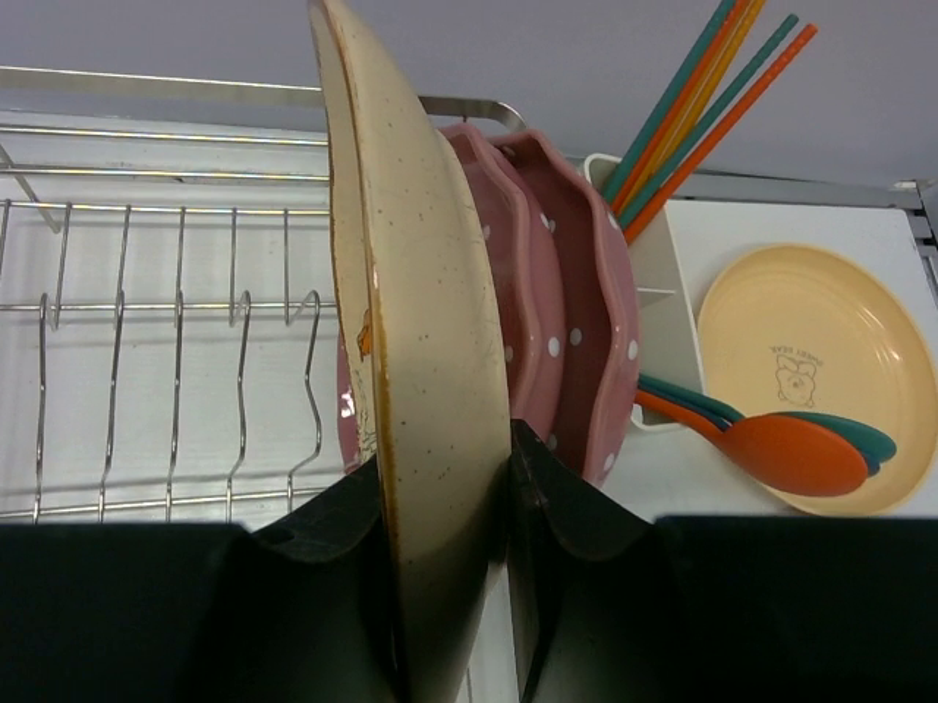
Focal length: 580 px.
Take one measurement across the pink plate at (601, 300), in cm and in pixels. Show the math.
Real size ≈ 12.0 cm
Opposite edges: (551, 147), (610, 470)
Size in the image = √((610 - 551)² + (470 - 147)²) = 328 px
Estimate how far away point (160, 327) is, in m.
0.337
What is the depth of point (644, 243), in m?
0.282
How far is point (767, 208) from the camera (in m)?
0.468
